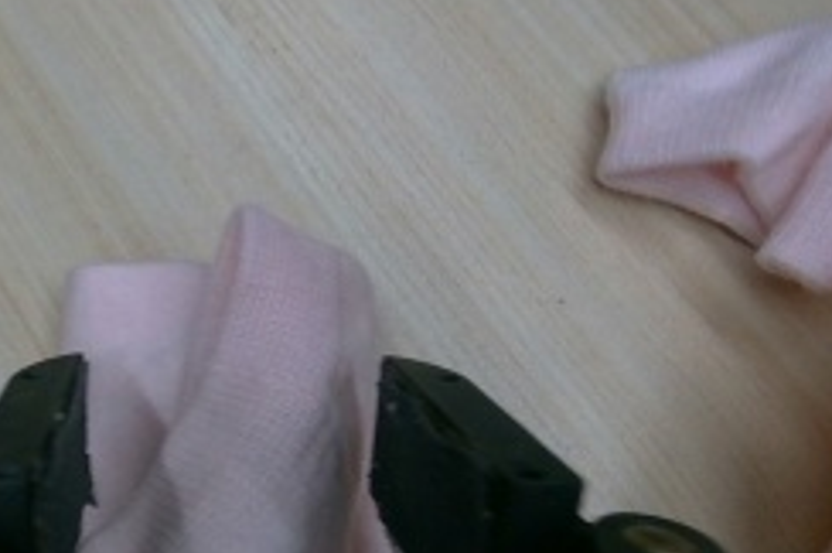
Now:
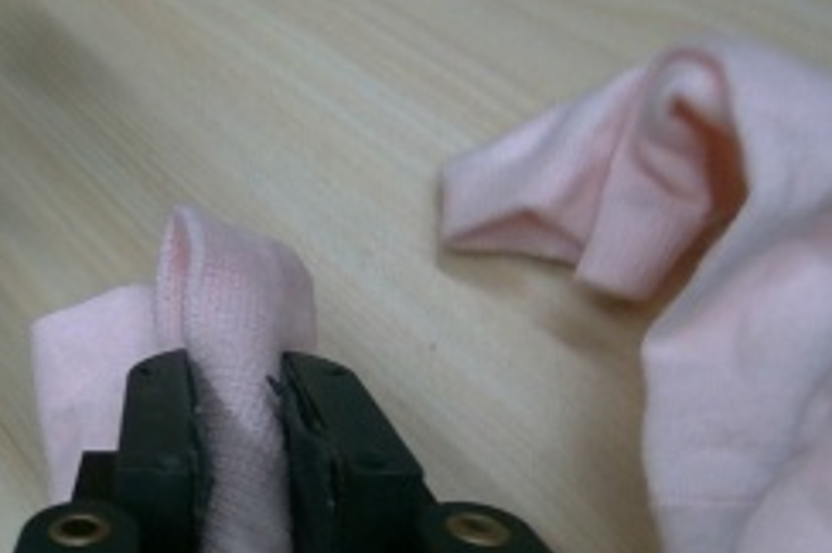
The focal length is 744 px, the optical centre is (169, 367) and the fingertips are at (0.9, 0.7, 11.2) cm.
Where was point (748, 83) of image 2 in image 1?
out of view
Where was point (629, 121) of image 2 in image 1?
out of view
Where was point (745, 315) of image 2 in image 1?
out of view
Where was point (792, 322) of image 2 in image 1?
out of view
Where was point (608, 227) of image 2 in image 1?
[820, 201]
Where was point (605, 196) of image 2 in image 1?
[822, 163]
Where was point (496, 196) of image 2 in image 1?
[695, 133]
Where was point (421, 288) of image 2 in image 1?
[556, 225]
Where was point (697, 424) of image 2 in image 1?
out of view
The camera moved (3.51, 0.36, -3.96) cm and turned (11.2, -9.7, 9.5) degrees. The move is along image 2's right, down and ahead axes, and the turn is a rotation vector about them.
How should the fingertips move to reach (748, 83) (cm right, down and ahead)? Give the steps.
Match in image 1: out of view, so can't triangulate
Depth by eye ≈ 12.2 cm
Right of the camera = (x − centre x) × depth ÷ focal length = (748 − 169) × 12.2 ÷ 744 = 9.5 cm
Down from the camera = (y − centre y) × depth ÷ focal length = (83 − 367) × 12.2 ÷ 744 = -4.7 cm
Offset = (right, down, depth) − fingertips = (9.5, -4.7, 12.2) − (0.9, 0.7, 11.2) = (8.6, -5.4, 1.0) cm
Between the fingers? no
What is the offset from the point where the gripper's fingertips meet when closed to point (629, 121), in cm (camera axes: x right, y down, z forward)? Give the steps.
Match in image 1: out of view, so can't triangulate
Depth by eye ≈ 14.8 cm
Right of the camera = (x − centre x) × depth ÷ focal length = (629 − 169) × 14.8 ÷ 744 = 9.2 cm
Down from the camera = (y − centre y) × depth ÷ focal length = (121 − 367) × 14.8 ÷ 744 = -4.9 cm
Offset = (right, down, depth) − fingertips = (9.2, -4.9, 14.8) − (0.9, 0.7, 11.2) = (8.3, -5.6, 3.6) cm
Between the fingers? no
